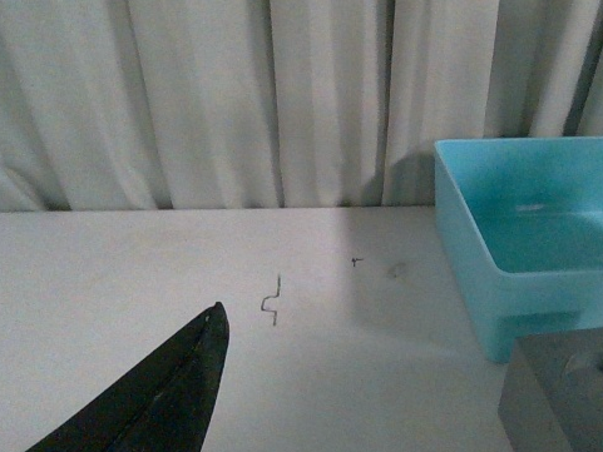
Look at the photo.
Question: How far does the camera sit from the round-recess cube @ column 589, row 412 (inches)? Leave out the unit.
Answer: 11.1

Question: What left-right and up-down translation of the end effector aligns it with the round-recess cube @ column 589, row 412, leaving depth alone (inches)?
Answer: 4.5 to the right; 6.8 down

